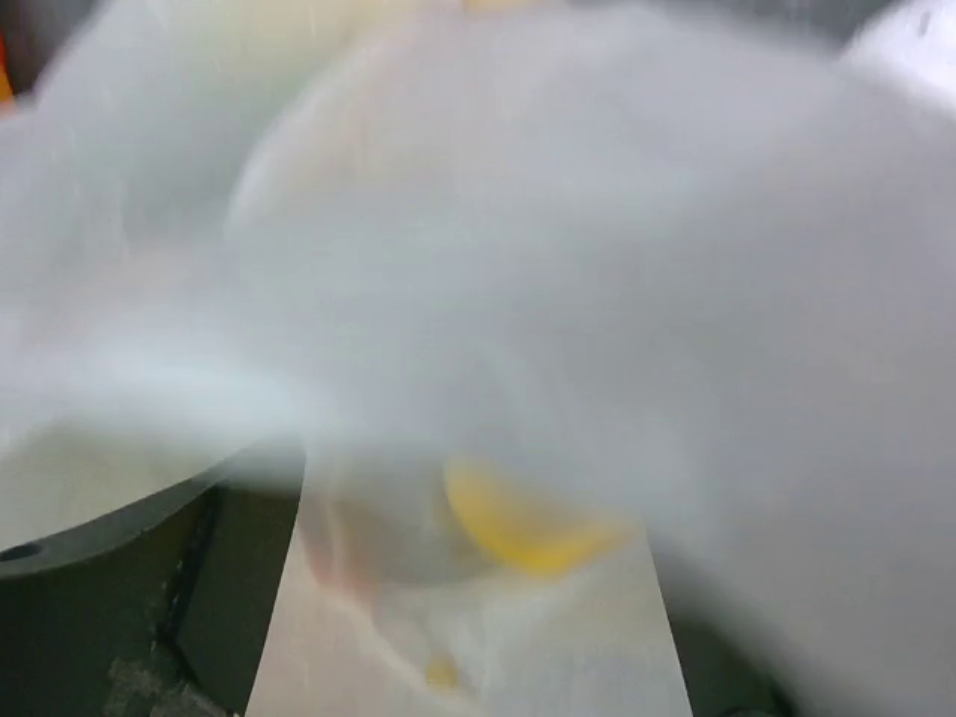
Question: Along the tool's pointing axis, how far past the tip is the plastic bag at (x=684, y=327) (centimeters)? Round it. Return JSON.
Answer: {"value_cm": 7}

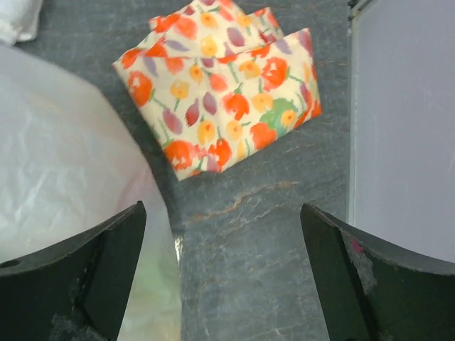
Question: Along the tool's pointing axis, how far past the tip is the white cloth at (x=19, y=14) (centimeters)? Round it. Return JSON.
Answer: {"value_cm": 27}

